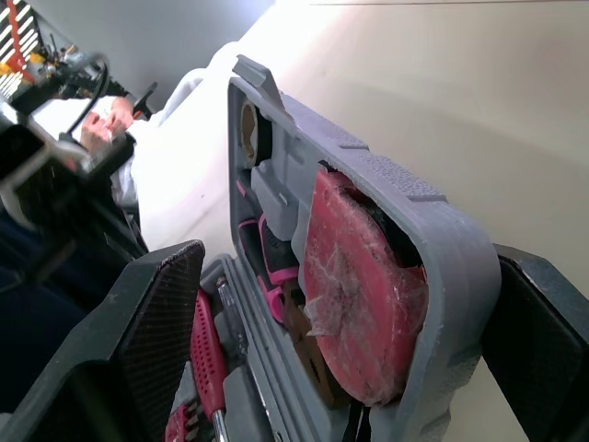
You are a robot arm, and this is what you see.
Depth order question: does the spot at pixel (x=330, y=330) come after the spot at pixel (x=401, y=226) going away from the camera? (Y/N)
Y
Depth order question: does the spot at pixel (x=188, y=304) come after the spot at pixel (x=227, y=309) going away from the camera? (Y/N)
N
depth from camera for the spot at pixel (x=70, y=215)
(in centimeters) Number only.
25.7
